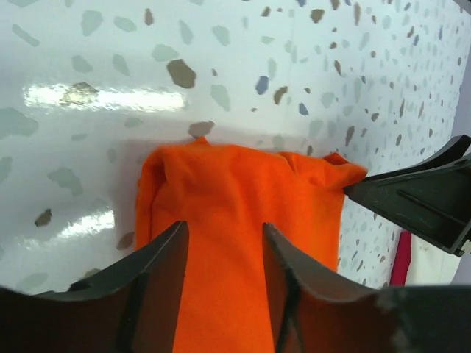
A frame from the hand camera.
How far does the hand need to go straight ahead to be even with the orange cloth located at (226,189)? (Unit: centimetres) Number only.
2.9
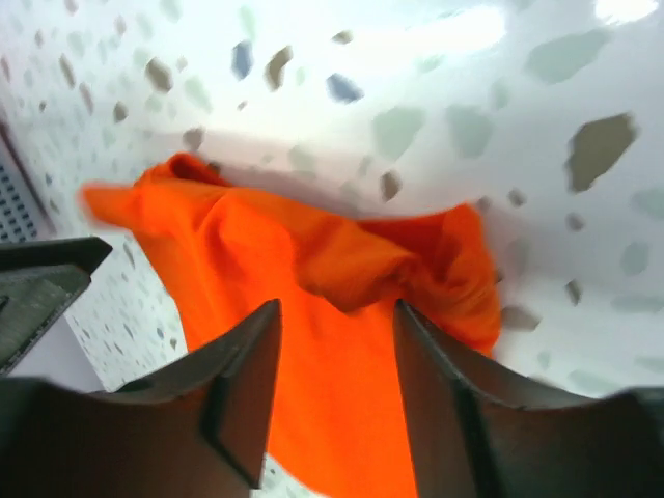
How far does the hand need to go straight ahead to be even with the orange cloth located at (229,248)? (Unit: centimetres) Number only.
4.7
